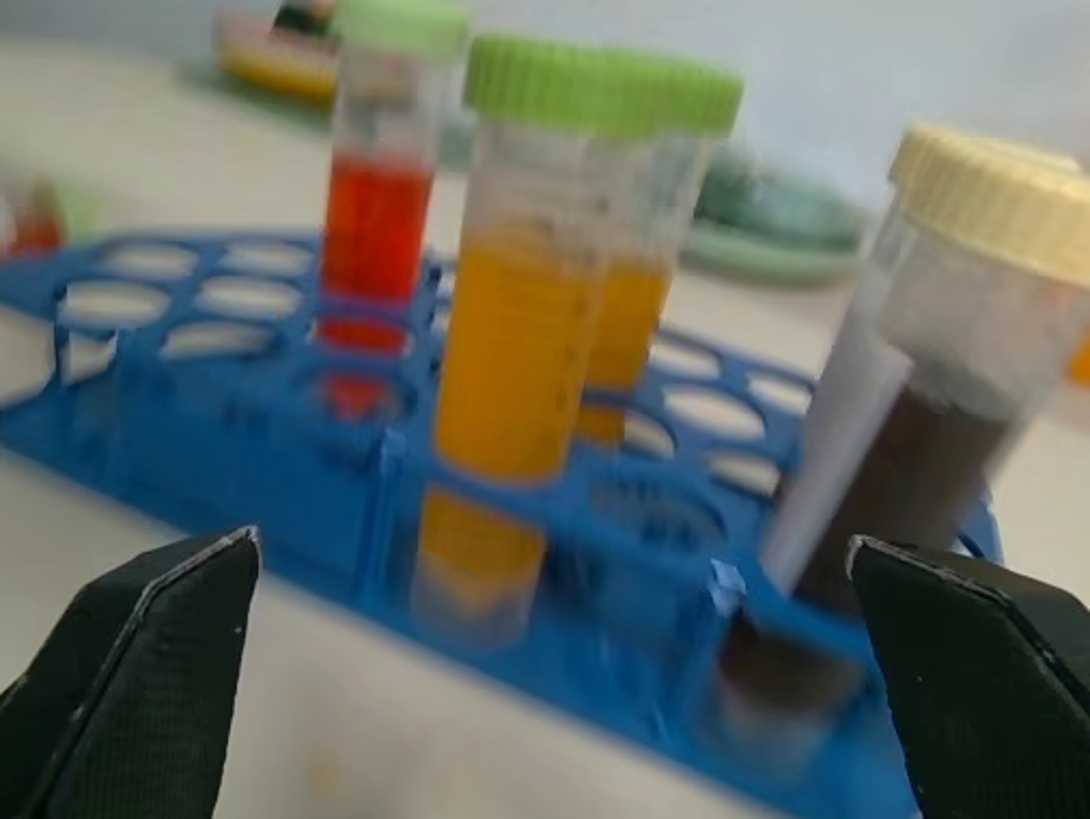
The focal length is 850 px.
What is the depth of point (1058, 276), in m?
0.116
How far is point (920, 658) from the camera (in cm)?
8.4
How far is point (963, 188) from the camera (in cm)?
12.1
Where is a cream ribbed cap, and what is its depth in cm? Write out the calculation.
Location: (1063, 225)
Opposite edges: (1020, 265), (1055, 165)
Apparent size = √((1055 − 1020)² + (265 − 165)²) = 106 px
Physical size ≈ 1.5 cm
Distance from the camera = focal length × physical size ÷ apparent size = 850 × 1.5 ÷ 106 = 12.0 cm
